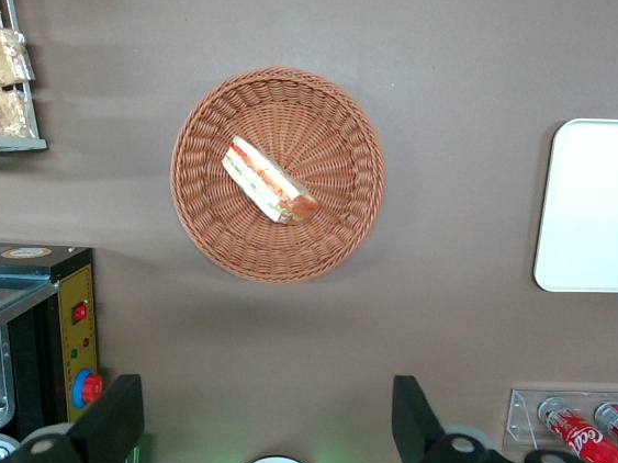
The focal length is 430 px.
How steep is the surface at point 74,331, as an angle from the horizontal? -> 89 deg.
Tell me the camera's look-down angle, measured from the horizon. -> 79 deg.
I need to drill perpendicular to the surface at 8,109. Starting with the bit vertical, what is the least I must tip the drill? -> 6 deg.
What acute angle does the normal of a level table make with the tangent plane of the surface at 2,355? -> 68 deg.
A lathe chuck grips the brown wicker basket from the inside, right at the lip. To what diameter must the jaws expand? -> 27.5 cm.
